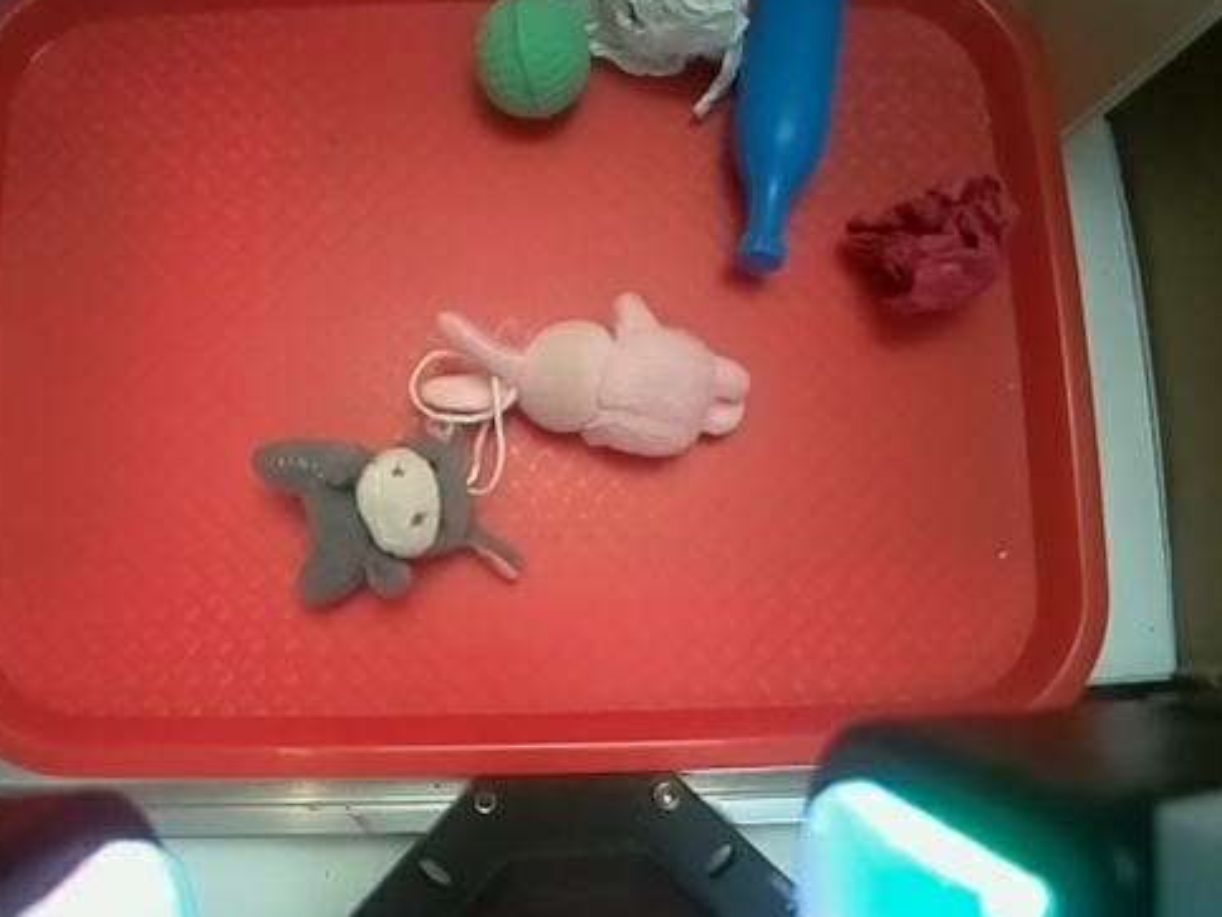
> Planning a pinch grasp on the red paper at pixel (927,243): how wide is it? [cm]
about 5.1 cm
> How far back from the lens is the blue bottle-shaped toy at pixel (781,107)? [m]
about 0.281 m
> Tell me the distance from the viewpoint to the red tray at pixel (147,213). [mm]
about 296 mm
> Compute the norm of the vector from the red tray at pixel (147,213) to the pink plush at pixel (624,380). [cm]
about 18.5 cm
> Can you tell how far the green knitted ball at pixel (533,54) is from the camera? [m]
about 0.274 m
